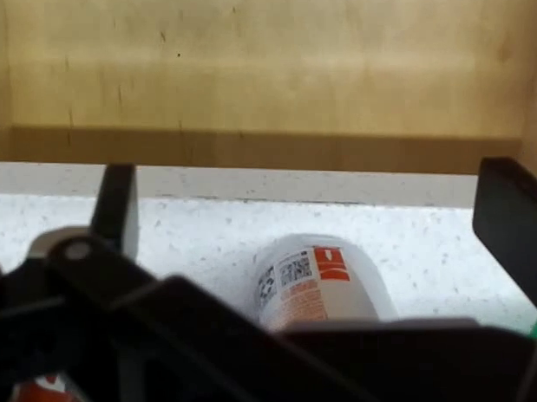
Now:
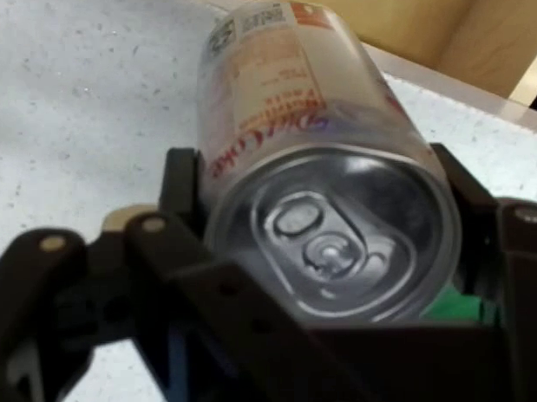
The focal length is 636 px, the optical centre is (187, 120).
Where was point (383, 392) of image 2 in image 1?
on the gripper
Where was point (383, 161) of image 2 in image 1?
hidden
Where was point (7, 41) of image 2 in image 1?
hidden
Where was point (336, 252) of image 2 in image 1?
out of view
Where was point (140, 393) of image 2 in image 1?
out of view
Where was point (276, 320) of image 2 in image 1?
on the gripper
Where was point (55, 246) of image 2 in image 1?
on the gripper
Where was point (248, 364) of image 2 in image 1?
on the gripper
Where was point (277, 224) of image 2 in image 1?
out of view
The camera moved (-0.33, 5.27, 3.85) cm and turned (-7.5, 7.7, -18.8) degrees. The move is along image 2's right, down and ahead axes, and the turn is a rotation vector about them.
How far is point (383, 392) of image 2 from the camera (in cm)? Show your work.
Match in image 1: it moves with the camera, so can't triangulate
Depth ≈ 8.4 cm
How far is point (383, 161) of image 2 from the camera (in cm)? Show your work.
Match in image 1: hidden, so can't triangulate
Depth ≈ 13.3 cm
